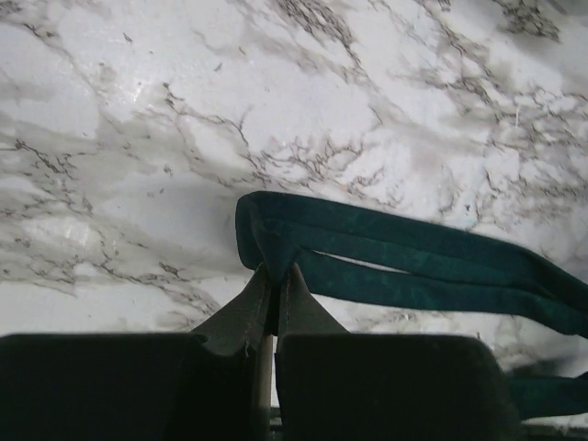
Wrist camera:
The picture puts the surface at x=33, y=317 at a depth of 23 centimeters.
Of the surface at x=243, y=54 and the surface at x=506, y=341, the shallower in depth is the surface at x=243, y=54.
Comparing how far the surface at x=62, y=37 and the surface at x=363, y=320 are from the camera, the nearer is the surface at x=62, y=37.
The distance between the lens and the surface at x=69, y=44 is 21 centimeters.
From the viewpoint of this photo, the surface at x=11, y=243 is 22 centimeters away.
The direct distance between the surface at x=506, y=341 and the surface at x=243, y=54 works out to 38 centimeters.
